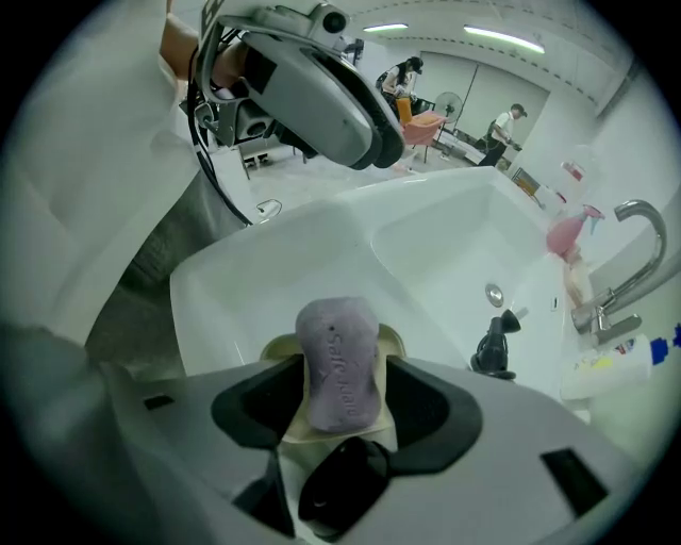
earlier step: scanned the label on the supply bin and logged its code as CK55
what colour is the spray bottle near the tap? the spray bottle is pink.
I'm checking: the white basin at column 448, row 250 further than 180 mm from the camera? yes
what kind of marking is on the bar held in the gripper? raised or pressed-in lettering
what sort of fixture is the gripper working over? it's working over a white sink with a metal tap.
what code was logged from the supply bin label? the code logged from the supply bin was CK55.
